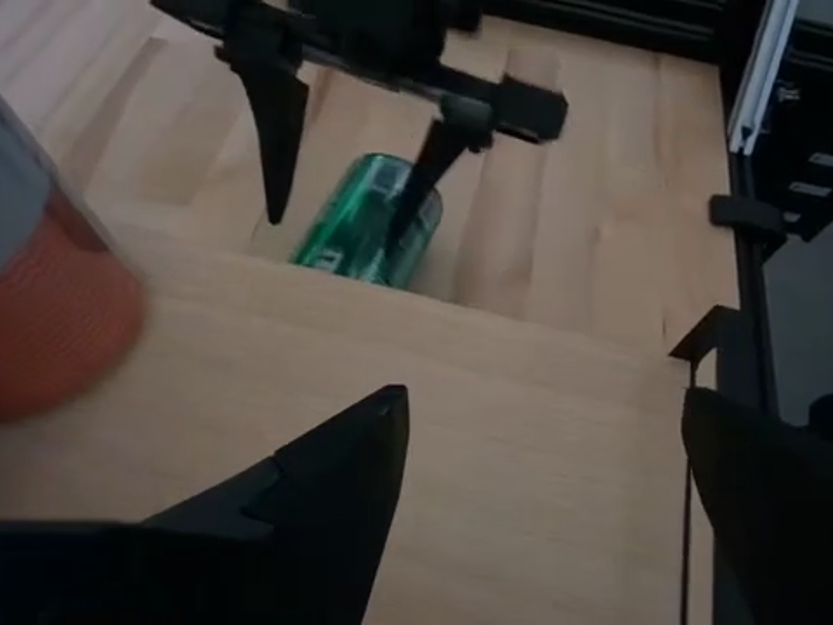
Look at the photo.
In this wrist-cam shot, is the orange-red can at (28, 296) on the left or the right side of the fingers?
left
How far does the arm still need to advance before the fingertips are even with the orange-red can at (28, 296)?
approx. 25 mm
